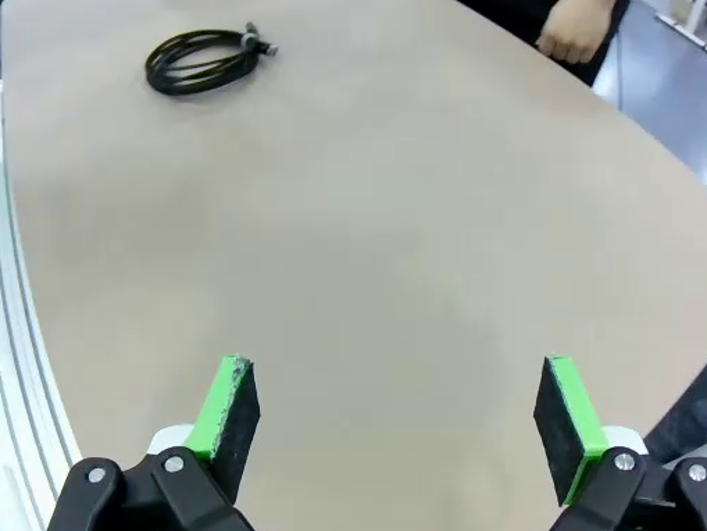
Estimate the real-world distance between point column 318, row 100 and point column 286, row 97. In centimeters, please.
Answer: approximately 3.3 centimeters
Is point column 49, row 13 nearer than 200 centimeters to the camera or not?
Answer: yes
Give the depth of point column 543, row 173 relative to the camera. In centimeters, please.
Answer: approximately 42.5 centimeters
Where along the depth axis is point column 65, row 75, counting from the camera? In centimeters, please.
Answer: approximately 54.5 centimeters
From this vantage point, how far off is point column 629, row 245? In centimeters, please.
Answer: approximately 38.0 centimeters
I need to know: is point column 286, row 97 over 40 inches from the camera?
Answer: no
